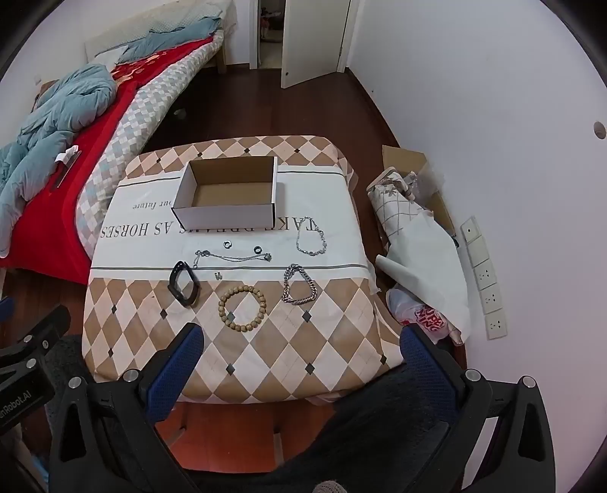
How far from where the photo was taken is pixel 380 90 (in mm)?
1274

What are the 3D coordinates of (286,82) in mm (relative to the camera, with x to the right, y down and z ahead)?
(-120, -1396, 1479)

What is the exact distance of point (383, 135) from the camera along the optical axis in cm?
132.2

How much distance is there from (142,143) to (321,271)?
0.727m

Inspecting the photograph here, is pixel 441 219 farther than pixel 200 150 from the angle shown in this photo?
Yes

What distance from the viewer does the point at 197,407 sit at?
2.062 feet

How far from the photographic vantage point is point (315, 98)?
4.864ft

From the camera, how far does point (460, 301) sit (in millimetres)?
632

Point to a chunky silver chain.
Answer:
[299, 284]

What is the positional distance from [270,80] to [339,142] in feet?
3.474

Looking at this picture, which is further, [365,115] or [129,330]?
[365,115]

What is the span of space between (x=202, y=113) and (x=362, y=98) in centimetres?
126.4

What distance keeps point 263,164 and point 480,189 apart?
0.746m

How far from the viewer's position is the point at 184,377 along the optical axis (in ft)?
0.262

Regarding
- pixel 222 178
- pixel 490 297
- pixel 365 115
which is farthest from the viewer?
pixel 365 115

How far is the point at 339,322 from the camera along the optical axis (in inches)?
14.40

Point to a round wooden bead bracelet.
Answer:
[241,309]

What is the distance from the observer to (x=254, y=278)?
1.266 ft

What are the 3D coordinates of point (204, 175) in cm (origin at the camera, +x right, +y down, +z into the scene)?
(-20.3, -17.3, 43.8)
